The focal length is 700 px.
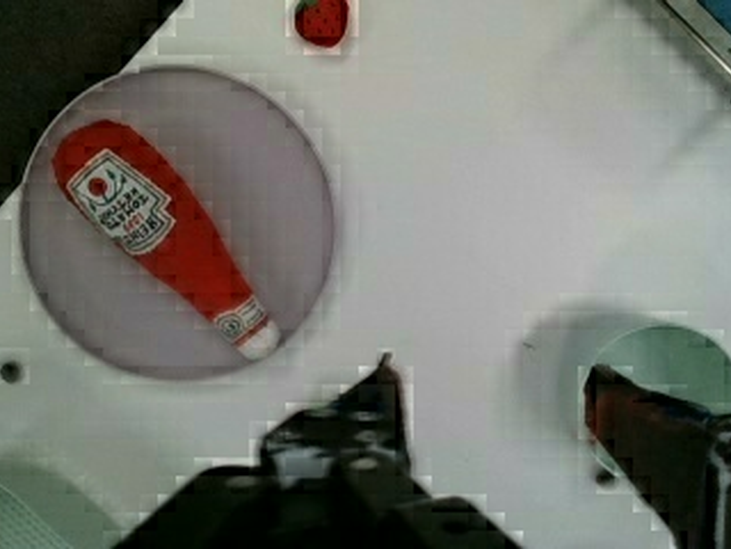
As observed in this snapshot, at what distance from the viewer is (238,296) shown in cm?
55.0

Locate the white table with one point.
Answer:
(505, 172)

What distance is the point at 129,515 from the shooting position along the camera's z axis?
1.923 ft

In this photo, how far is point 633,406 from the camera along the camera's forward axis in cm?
15.4

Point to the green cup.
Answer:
[670,362]

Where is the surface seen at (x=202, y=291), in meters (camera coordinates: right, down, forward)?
(-0.126, 0.013, 0.542)

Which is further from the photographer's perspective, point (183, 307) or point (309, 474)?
point (183, 307)

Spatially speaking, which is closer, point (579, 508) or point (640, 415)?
point (640, 415)

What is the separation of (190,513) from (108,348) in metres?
0.509

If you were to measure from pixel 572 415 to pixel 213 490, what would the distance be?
0.551 m

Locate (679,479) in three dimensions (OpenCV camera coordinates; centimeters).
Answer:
(5.8, 3.8, 13.2)

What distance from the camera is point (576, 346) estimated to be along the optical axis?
0.605 meters

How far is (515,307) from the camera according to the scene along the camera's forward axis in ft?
1.980

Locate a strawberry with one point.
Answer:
[323,19]

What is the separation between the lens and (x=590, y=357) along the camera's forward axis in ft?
1.983

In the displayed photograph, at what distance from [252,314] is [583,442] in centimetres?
30.1

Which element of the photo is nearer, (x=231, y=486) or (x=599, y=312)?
(x=231, y=486)

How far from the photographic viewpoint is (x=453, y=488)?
601 mm

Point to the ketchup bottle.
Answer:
(165, 243)

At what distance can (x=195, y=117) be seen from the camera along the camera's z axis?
22.08 inches

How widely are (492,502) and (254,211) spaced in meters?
0.315
